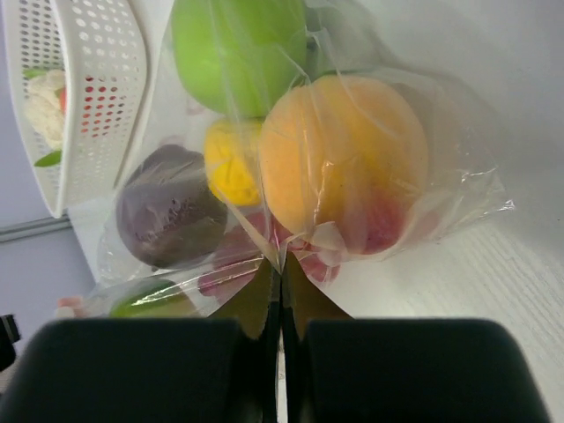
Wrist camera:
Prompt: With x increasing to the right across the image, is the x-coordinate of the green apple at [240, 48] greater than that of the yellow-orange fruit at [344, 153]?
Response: no

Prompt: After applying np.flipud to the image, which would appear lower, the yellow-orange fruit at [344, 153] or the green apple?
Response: the green apple

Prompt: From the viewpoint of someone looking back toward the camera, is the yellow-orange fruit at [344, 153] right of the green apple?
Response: no

